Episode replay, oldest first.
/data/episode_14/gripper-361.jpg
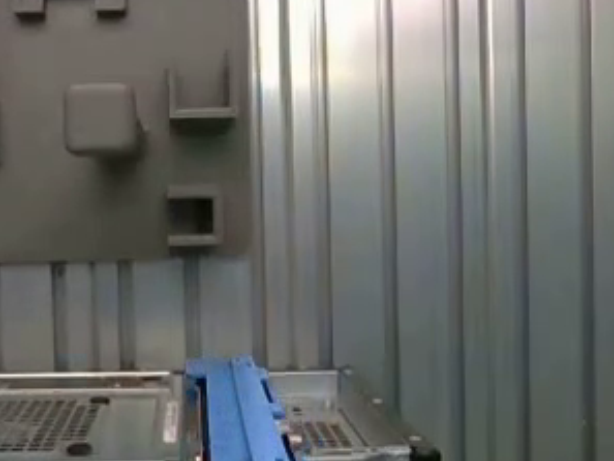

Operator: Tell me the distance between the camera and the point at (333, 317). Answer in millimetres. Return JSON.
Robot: {"answer_mm": 499}
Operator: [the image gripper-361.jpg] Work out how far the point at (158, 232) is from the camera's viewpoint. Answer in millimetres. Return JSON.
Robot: {"answer_mm": 477}
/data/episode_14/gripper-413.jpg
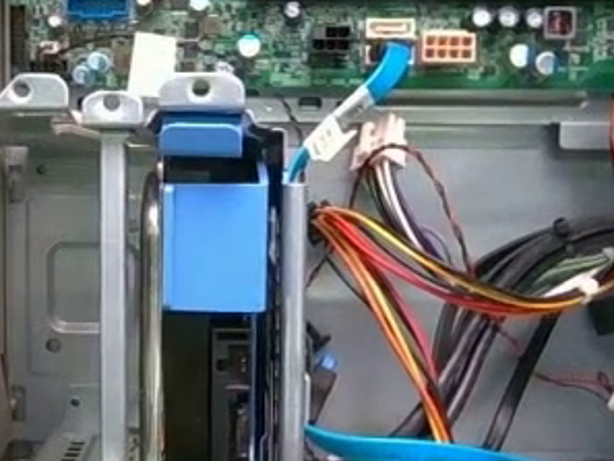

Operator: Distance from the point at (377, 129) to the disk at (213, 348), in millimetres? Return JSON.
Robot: {"answer_mm": 162}
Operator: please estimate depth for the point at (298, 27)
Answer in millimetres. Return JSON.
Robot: {"answer_mm": 304}
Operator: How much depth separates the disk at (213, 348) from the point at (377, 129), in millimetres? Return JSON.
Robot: {"answer_mm": 142}
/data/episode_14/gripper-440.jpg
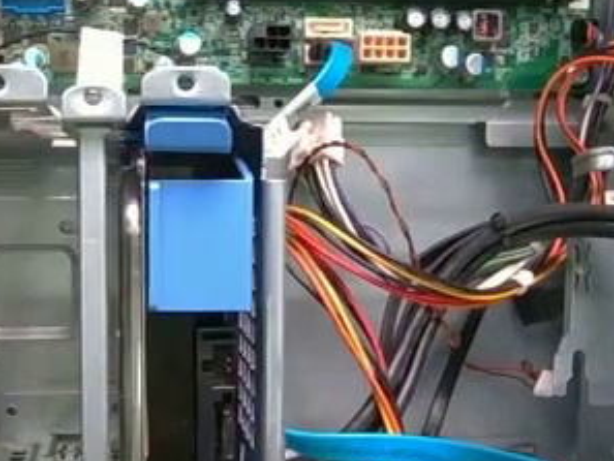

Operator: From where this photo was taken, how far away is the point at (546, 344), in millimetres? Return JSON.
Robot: {"answer_mm": 356}
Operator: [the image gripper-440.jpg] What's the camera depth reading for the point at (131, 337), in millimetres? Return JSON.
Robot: {"answer_mm": 166}
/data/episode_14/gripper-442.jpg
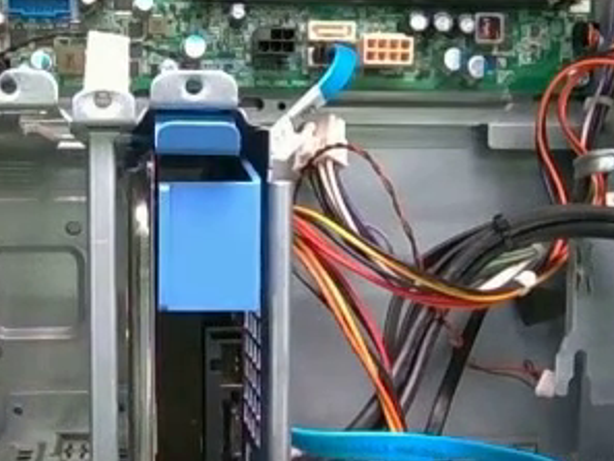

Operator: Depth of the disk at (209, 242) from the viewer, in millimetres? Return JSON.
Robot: {"answer_mm": 164}
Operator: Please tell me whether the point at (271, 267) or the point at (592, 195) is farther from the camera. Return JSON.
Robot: {"answer": "point at (592, 195)"}
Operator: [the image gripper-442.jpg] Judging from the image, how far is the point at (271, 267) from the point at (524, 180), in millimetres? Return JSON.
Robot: {"answer_mm": 194}
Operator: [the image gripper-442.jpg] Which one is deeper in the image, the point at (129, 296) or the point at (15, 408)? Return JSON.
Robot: {"answer": "point at (15, 408)"}
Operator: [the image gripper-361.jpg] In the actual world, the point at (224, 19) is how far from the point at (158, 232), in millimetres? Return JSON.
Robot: {"answer_mm": 131}
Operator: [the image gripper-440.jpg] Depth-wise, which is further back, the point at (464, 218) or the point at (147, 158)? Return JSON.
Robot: {"answer": "point at (464, 218)"}
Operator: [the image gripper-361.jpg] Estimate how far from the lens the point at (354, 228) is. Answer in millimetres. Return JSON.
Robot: {"answer_mm": 500}
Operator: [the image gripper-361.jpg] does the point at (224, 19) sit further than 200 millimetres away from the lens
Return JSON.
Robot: {"answer": true}
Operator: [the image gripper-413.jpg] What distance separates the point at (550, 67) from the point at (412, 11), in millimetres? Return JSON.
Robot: {"answer_mm": 53}
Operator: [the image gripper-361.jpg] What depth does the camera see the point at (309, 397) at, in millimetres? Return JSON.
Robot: {"answer_mm": 482}
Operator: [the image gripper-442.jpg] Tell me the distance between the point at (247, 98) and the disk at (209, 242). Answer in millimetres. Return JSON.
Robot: {"answer_mm": 162}
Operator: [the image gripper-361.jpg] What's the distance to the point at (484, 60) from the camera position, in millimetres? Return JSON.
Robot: {"answer_mm": 508}
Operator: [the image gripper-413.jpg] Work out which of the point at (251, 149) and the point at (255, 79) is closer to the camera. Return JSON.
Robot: {"answer": "point at (251, 149)"}
